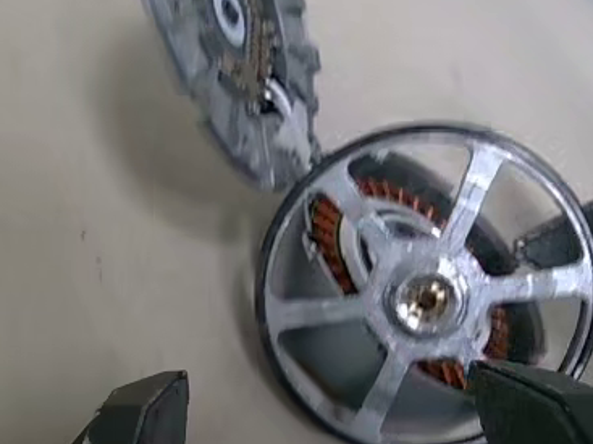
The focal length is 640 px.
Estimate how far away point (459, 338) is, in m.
0.16
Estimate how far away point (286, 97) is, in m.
0.17
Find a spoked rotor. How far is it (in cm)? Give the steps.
Location: (391, 286)
Opposite edges: (291, 392), (561, 181)
Size in the image = sqrt((561 - 291)**2 + (392 - 181)**2) = 343 px
Actual size ~ 8.7 cm
Distance = focal length * actual size / size in the image = 640 * 8.7 / 343 = 16.2 cm
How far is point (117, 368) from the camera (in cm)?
14.7
